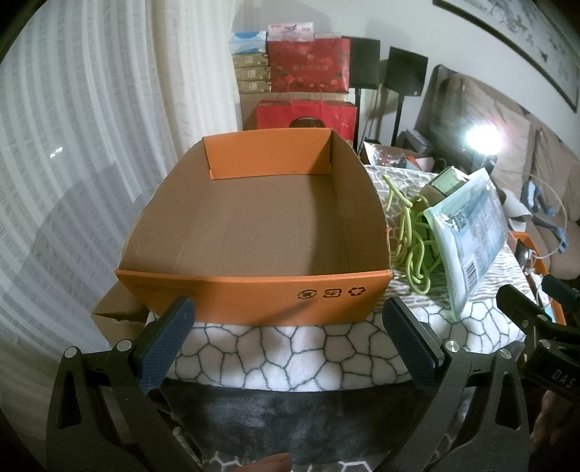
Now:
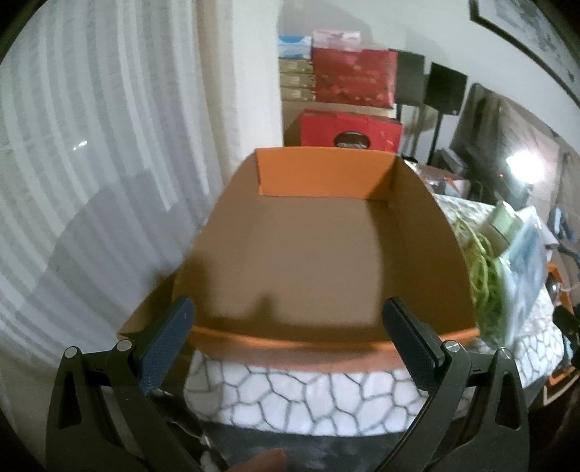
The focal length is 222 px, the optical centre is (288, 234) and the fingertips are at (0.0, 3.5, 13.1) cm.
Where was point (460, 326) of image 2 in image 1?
[374, 267]
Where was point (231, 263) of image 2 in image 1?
[177, 236]
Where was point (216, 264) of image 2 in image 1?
[162, 239]
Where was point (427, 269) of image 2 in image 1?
[356, 228]
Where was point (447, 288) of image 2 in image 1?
[369, 240]
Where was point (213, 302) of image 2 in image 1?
[158, 270]
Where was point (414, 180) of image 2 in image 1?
[346, 151]
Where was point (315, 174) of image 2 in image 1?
[257, 154]
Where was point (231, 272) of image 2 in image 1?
[178, 244]
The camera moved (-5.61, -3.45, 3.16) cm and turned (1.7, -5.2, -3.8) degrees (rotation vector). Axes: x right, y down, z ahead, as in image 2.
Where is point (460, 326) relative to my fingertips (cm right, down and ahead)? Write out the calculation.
Match in image 1: (374, 267)
Lens distortion: too large to triangulate
Estimated depth ≈ 13.6 cm
Right of the camera ≈ 14.8 cm
Down from the camera ≈ 7.9 cm
From the fingertips = (right, down, depth) − fingertips = (14.8, 7.9, 13.6) − (0.0, 3.5, 13.1) = (14.8, 4.4, 0.5) cm
Is that point where the fingertips would close? no
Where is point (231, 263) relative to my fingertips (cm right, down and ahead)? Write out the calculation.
Match in image 1: (177, 236)
Lens distortion: too large to triangulate
Estimated depth ≈ 26.5 cm
Right of the camera ≈ -7.0 cm
Down from the camera ≈ 3.5 cm
From the fingertips = (right, down, depth) − fingertips = (-7.0, 3.5, 26.5) − (0.0, 3.5, 13.1) = (-7.0, 0.0, 13.4) cm
Is that point where the fingertips would close? no
